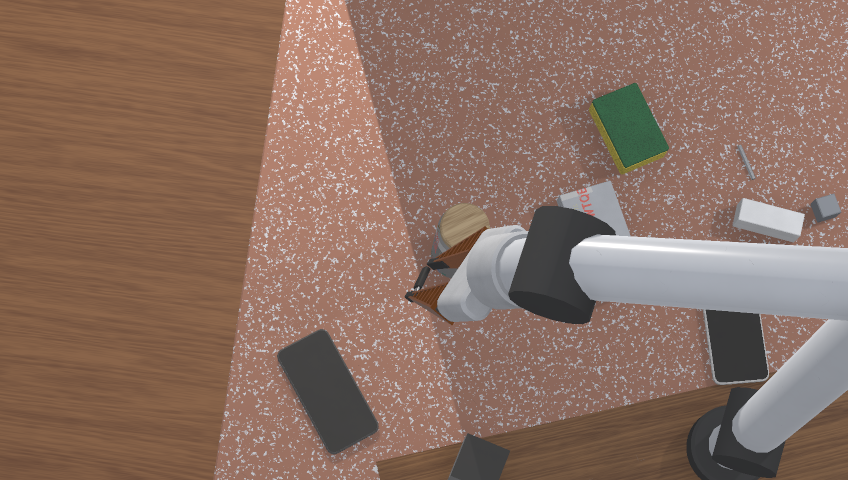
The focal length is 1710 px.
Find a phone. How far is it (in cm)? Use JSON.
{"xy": [327, 391], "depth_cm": 215.4}
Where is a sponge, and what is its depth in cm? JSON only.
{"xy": [628, 128], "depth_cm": 224.3}
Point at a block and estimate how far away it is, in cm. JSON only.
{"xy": [768, 220], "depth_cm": 222.4}
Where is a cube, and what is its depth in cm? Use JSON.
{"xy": [825, 208], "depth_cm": 224.1}
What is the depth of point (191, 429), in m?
2.786
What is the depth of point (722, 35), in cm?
232.6
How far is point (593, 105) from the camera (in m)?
2.254
